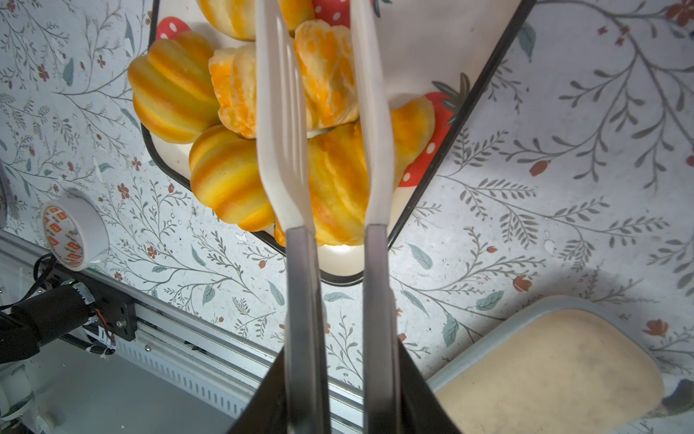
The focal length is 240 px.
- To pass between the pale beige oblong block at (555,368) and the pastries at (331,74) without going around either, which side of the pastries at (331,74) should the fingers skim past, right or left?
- Right
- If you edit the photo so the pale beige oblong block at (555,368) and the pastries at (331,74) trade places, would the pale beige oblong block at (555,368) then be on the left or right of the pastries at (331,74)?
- Left
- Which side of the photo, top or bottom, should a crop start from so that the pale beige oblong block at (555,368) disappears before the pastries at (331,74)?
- Bottom
